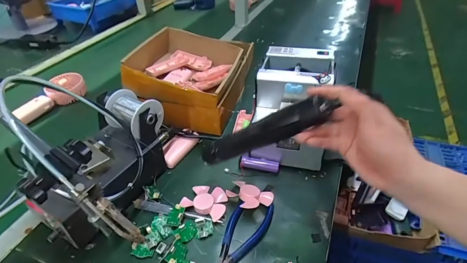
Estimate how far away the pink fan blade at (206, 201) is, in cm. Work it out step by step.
Edges: (183, 197), (223, 216)
Physical size ≈ 6.9 cm
Size in pixels = √((223 − 183)² + (216 − 197)²) = 44 px
Focal length ≈ 290 px
Distance from the camera = focal length × physical size / size in pixels = 290 × 6.9 / 44 = 45.5 cm
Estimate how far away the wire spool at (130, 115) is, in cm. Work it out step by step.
Edges: (115, 91), (157, 134)
Physical size ≈ 9.6 cm
Size in pixels = √((157 − 115)² + (134 − 91)²) = 60 px
Distance from the camera = focal length × physical size / size in pixels = 290 × 9.6 / 60 = 46.4 cm
